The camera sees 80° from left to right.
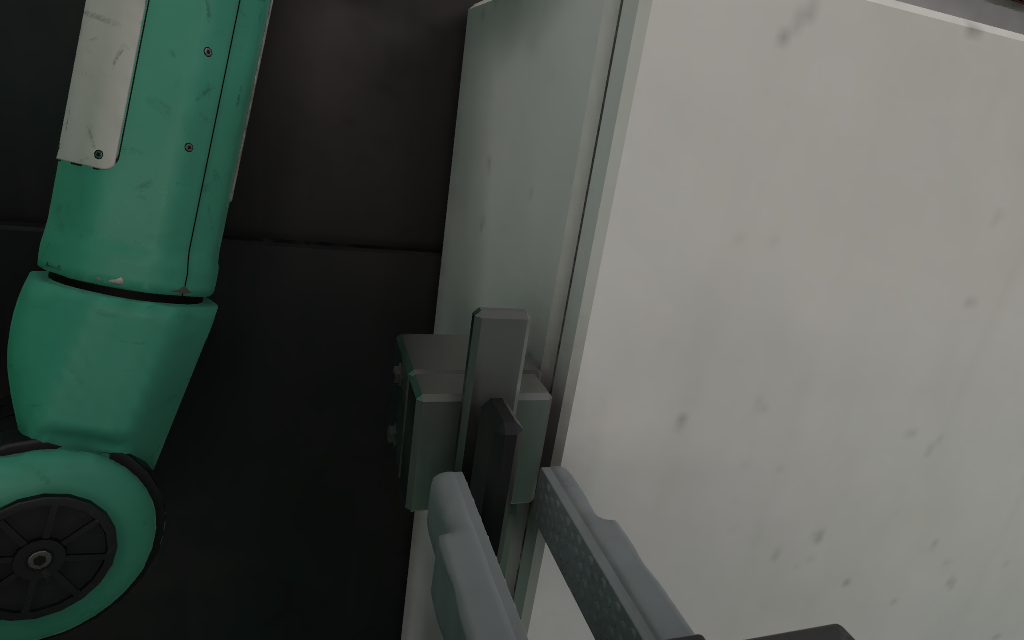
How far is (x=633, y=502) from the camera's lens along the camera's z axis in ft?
0.858

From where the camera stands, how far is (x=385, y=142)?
41.7cm

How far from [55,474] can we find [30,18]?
254mm

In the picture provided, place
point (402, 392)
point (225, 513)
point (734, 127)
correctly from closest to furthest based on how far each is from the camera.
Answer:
1. point (734, 127)
2. point (402, 392)
3. point (225, 513)

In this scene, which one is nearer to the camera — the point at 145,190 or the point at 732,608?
the point at 145,190

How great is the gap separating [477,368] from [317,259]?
0.830ft

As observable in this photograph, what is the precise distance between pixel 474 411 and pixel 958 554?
32.5cm

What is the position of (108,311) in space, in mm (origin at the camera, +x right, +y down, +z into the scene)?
(-182, -4, 274)

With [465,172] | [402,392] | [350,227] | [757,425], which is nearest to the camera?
[402,392]

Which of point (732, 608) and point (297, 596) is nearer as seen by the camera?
point (732, 608)

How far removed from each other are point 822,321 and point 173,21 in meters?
0.312

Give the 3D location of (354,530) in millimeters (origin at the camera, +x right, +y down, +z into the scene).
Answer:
(-132, 176, 509)

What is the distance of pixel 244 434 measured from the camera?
17.73 inches

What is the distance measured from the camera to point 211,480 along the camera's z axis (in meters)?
0.456

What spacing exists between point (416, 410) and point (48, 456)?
7.11 inches

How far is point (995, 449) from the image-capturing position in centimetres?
32.7

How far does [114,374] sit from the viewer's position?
0.280 m

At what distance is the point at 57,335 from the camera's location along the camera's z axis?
0.887ft

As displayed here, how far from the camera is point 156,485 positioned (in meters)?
0.304

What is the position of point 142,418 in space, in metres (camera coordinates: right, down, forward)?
(-0.179, 0.048, 0.295)

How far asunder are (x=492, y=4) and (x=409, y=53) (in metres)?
0.088

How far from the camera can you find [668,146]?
20.6cm

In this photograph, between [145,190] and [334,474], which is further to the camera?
[334,474]
